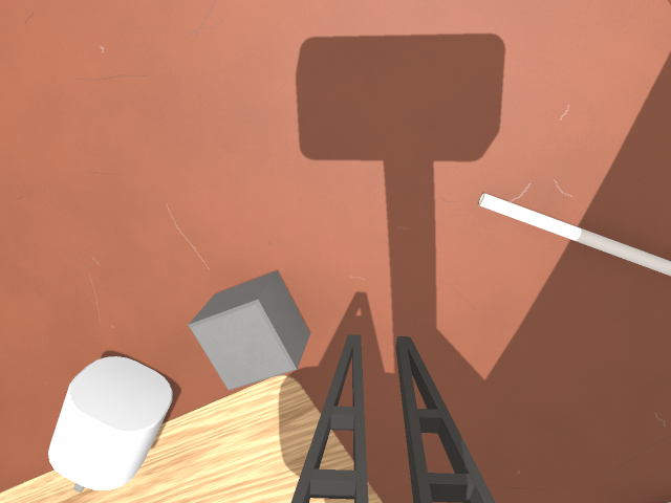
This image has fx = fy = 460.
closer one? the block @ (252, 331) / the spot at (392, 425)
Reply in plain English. Of the spot at (392, 425) and the block @ (252, 331), the one nearer the lens is the block @ (252, 331).
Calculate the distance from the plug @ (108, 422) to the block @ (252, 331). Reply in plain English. Taking depth into account, the plug @ (108, 422) and the block @ (252, 331) are 77 mm apart.
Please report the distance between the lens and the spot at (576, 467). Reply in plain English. From where the picture was taken, the spot at (576, 467) is about 212 mm away.
